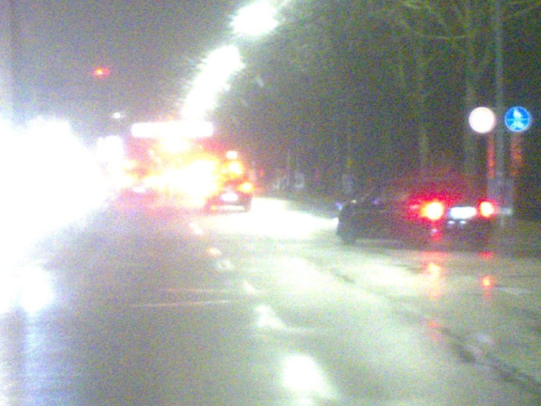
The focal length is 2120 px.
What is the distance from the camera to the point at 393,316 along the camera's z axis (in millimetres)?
21870

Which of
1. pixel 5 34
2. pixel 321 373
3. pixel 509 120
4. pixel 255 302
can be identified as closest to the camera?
pixel 321 373

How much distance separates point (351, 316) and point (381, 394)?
7.80 meters

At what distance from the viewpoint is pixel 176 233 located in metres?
42.3

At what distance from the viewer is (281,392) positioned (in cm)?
1467

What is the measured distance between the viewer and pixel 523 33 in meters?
52.9

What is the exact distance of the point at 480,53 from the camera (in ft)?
174

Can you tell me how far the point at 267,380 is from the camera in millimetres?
15765

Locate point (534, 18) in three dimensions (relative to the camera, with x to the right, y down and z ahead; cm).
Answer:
(653, -452, 5288)

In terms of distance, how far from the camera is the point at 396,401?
14509 millimetres

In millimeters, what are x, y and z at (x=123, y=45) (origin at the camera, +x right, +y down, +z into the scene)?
(-2932, -3107, 42109)

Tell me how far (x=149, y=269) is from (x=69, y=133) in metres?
3.14

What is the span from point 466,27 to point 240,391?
43773mm

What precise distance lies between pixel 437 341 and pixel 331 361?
2385 millimetres

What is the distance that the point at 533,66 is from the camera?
2085 inches

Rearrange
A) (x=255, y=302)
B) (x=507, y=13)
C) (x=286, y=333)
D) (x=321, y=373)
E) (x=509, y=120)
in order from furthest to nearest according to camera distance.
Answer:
(x=507, y=13)
(x=509, y=120)
(x=255, y=302)
(x=286, y=333)
(x=321, y=373)

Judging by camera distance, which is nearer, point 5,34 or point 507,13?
point 5,34

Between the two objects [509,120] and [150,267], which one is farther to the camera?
[509,120]

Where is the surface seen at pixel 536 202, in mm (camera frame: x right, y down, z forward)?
(6606, -16, 53089)

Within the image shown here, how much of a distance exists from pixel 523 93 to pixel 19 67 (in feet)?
51.5

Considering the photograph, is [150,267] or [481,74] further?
[481,74]

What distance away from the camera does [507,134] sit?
53.1 metres

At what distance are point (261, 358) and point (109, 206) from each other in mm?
25373
